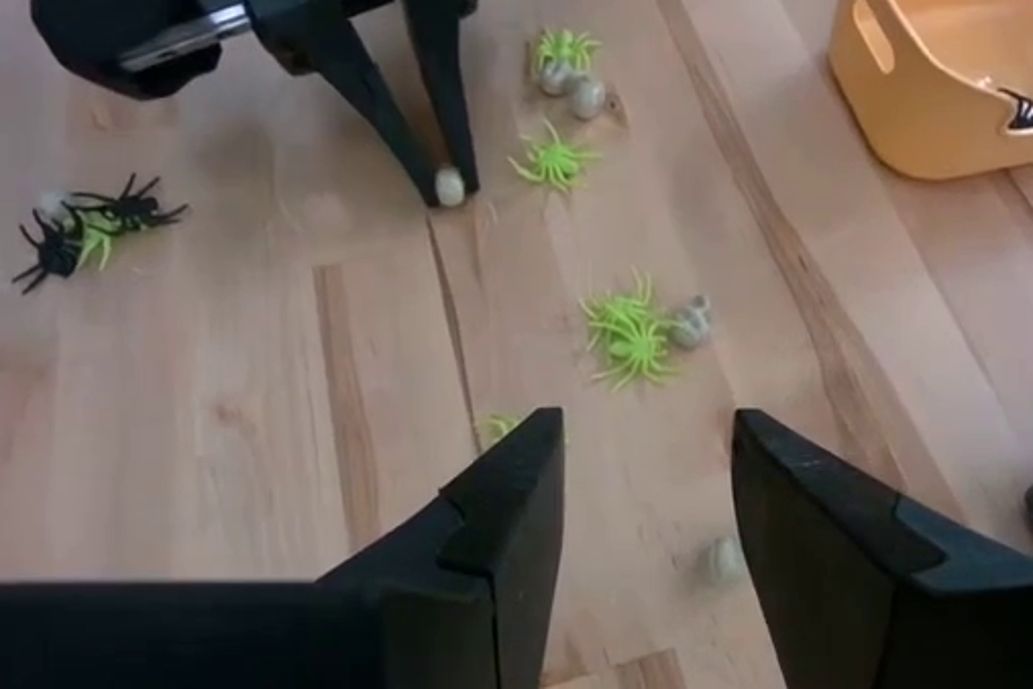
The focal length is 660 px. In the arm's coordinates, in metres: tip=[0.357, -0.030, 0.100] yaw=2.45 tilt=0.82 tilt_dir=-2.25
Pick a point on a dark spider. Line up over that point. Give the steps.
Dark spider: pixel (58, 247)
Where the gripper would land: (638, 544)
Offset right in the picture ≈ -0.207 m
Offset up in the picture ≈ 0.098 m
Picture right, in the arm's axes = (cos(yaw), sin(yaw)) = (cos(2.45), sin(2.45)) = (-0.770, 0.638)
Picture up, in the arm's axes = (-sin(yaw), cos(yaw)) = (-0.638, -0.770)
Move = offset right × picture right + offset up × picture up = -0.207 × (-0.770, 0.638) + 0.098 × (-0.638, -0.770) = (0.097, -0.208) m
Goal = tip + move = (0.357, -0.030) + (0.097, -0.208) = (0.454, -0.238) m
Length of the move = √(0.097² + (-0.208)²) = 0.230 m
Already lined up (within 0.02 m)? 0.230 ≥ 0.02, so no
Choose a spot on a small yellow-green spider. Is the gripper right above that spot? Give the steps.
Small yellow-green spider: pixel (555, 157)
Where the gripper would land: (638, 544)
Offset right in the picture ≈ -0.031 m
Offset up in the picture ≈ 0.143 m
Picture right, in the arm's axes = (cos(yaw), sin(yaw)) = (cos(2.45), sin(2.45)) = (-0.770, 0.638)
Picture up, in the arm's axes = (-sin(yaw), cos(yaw)) = (-0.638, -0.770)
Move = offset right × picture right + offset up × picture up = -0.031 × (-0.770, 0.638) + 0.143 × (-0.638, -0.770) = (-0.067, -0.130) m
Goal = tip + move = (0.357, -0.030) + (-0.067, -0.130) = (0.290, -0.160) m
Length of the move = √((-0.067)² + (-0.130)²) = 0.146 m
Lined up (within 0.02 m)? 0.146 ≥ 0.02, so no
